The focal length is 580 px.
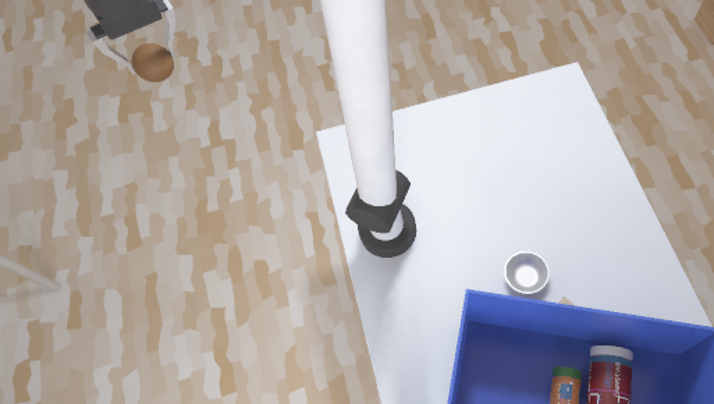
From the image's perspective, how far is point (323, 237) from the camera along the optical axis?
1.864 m

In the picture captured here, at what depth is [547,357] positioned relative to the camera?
96.9 cm

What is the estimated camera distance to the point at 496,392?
961 mm

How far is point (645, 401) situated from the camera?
90.8 centimetres

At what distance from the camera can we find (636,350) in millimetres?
946

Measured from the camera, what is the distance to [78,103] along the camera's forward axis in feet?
7.441

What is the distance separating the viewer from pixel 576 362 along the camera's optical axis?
0.956m

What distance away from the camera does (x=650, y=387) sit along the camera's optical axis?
0.916 meters

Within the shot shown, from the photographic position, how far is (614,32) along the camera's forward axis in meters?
2.034

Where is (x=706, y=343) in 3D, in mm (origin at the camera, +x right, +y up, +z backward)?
(532, -217, -817)
